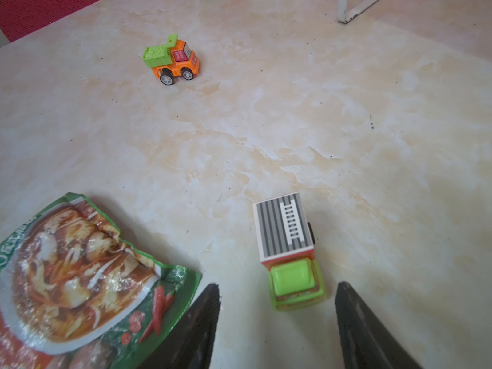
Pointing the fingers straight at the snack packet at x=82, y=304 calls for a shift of 10.9 cm left and 2.6 cm down.
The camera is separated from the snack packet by 11.6 cm.
